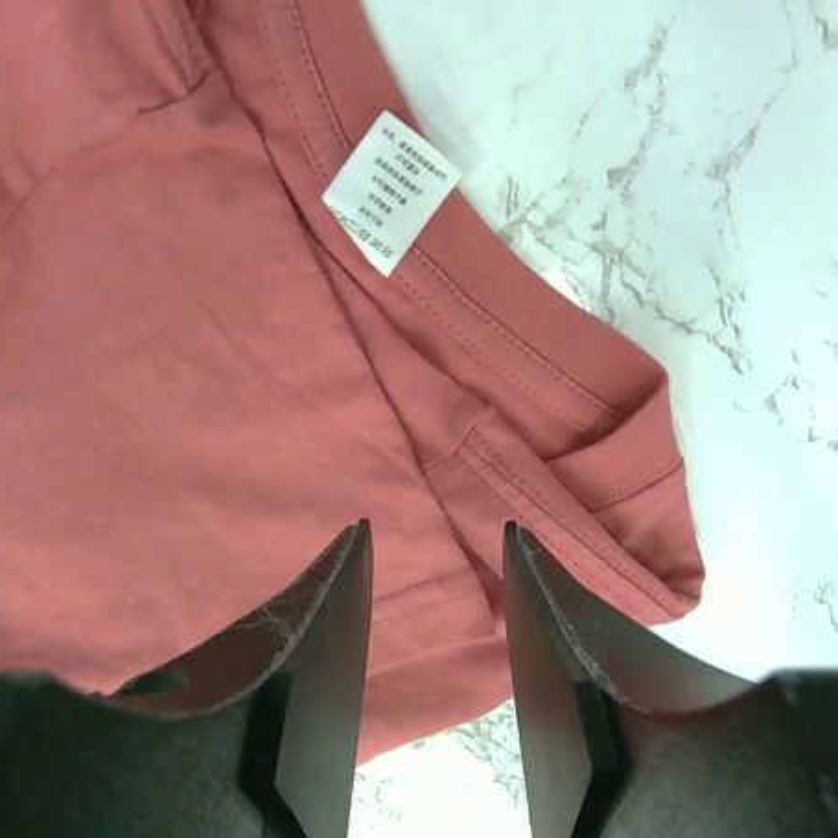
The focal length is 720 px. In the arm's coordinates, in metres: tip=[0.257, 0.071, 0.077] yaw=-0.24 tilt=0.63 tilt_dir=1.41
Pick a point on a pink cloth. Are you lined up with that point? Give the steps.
Pink cloth: pixel (142, 378)
Spot straight below the gripper: (448, 465)
Offset right in the image ≈ -0.090 m
Offset up in the image ≈ 0.025 m
Image right, in the arm's axes = (cos(yaw), sin(yaw)) = (cos(-0.24), sin(-0.24)) = (0.971, -0.238)
Image up, in the arm's axes = (-sin(yaw), cos(yaw)) = (0.238, 0.971)
Move = offset right · image right + offset up · image up = -0.090 · (0.971, -0.238) + 0.025 · (0.238, 0.971) = (-0.081, 0.046) m
Goal = tip + move = (0.257, 0.071) + (-0.081, 0.046) = (0.176, 0.117) m
Length of the move = √((-0.081)² + 0.046²) = 0.093 m
Lined up (within 0.02 m)? 0.093 ≥ 0.02, so no
